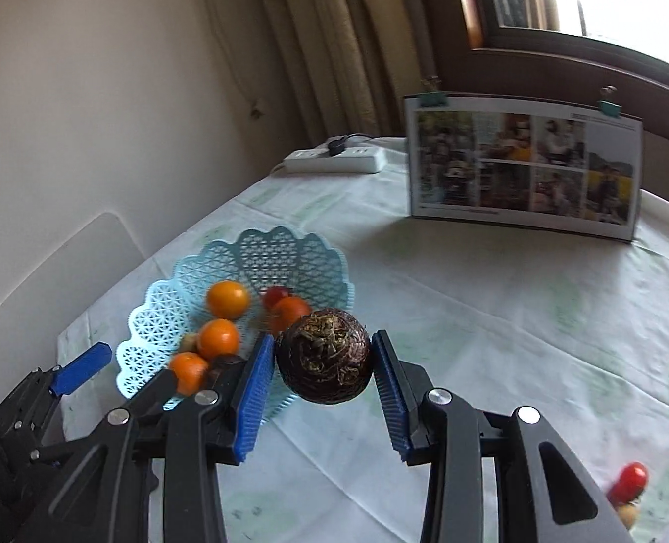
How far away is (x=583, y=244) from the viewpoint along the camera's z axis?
249 millimetres

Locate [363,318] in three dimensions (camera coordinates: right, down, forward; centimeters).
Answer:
(2.5, 4.1, 26.2)

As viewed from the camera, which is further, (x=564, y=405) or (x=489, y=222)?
(x=489, y=222)

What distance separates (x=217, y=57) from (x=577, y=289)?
2.910ft

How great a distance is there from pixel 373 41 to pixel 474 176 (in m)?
0.539

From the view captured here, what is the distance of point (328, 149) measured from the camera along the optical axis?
494mm

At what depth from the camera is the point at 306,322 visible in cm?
11.9

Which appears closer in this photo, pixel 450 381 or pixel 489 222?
pixel 450 381

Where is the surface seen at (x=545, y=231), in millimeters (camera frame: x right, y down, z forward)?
(238, -43, 281)

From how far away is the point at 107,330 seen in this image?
1.079 ft

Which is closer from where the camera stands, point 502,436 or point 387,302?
point 502,436

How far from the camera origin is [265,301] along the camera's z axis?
0.275 meters

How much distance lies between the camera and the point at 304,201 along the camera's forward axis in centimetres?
44.4

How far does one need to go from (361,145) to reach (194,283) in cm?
37.5

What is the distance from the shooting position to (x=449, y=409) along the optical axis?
7.2 centimetres

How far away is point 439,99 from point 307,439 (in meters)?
0.342

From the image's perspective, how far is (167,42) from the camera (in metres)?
0.508

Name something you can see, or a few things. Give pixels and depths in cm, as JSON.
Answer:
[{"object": "dark round fruit", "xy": [323, 356], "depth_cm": 10.9}]
